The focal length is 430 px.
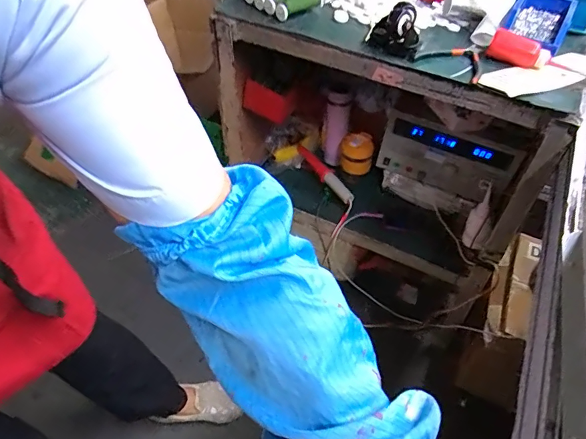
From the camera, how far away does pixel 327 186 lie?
110.9 centimetres

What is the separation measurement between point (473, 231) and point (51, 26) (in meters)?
0.99

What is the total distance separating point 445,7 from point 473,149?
1.047ft

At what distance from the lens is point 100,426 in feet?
3.53

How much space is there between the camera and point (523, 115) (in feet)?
2.27

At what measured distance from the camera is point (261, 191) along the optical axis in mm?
262

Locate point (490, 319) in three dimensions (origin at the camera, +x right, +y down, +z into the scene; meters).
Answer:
(0.445, 0.225, 0.959)

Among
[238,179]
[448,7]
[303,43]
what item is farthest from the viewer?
[448,7]

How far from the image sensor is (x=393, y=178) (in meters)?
1.15

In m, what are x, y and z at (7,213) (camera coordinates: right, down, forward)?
(-0.353, -0.007, 0.546)

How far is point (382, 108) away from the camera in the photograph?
118.4 centimetres

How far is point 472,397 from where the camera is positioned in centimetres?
108.8

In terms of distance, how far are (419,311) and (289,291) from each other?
3.242 feet

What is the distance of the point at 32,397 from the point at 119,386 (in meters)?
0.33

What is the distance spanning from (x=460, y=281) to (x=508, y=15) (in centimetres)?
57.3

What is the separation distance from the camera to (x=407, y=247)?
1.06 meters

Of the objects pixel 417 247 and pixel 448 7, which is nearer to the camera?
pixel 448 7

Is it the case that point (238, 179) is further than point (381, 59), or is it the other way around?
point (381, 59)

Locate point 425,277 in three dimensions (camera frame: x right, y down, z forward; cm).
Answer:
(37.8, 16.7, 121.9)

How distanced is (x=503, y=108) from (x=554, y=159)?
0.13 m

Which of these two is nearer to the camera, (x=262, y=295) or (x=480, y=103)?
(x=262, y=295)

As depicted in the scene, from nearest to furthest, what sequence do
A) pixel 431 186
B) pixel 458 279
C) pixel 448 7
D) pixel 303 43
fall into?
pixel 303 43 → pixel 448 7 → pixel 458 279 → pixel 431 186

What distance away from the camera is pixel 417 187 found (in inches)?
44.46
